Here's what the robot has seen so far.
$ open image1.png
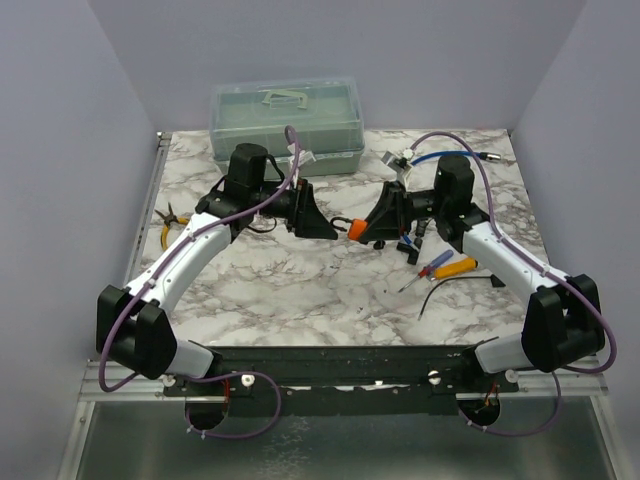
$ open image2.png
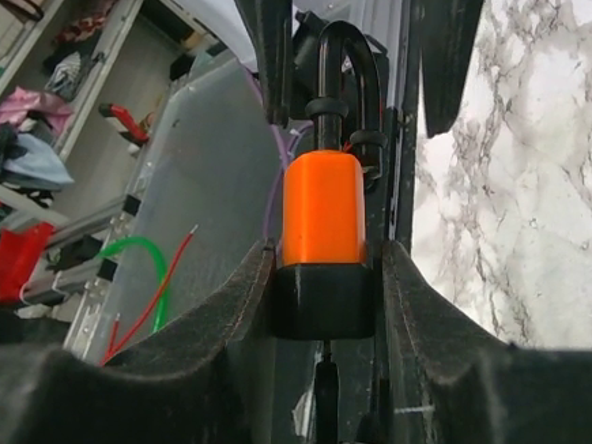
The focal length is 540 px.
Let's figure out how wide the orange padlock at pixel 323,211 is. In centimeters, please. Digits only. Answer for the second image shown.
1.8

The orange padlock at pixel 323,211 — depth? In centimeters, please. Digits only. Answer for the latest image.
11.7

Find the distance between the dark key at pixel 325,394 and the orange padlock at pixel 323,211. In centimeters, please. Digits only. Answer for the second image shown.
4.1

